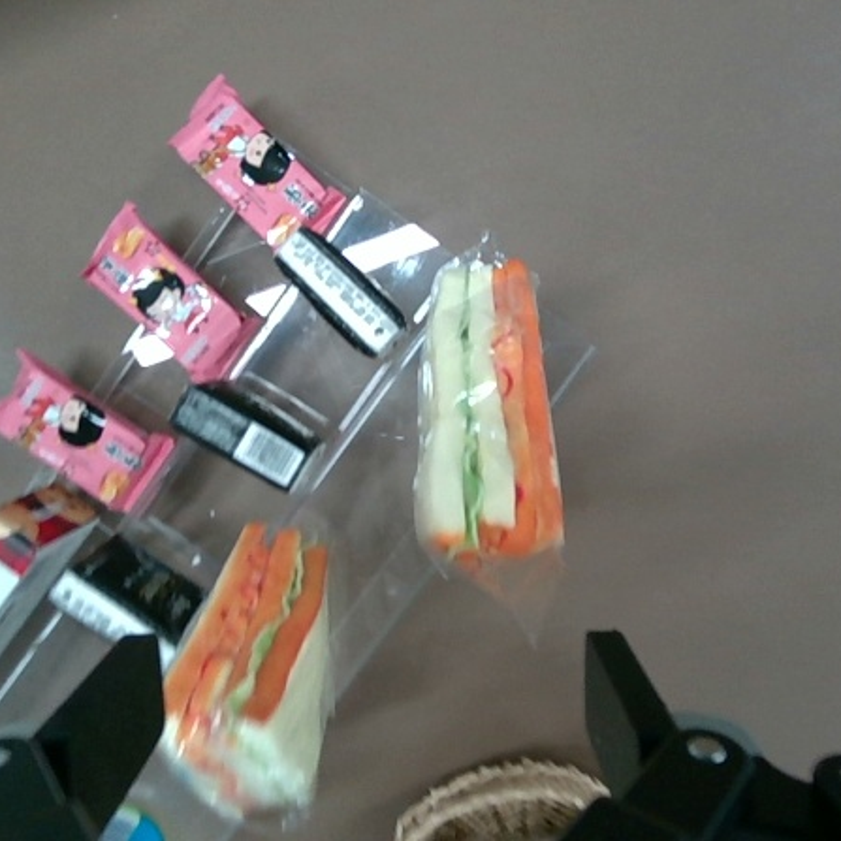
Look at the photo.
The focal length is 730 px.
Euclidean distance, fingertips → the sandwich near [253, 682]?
15.3cm

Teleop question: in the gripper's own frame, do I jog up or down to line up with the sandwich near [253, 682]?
down

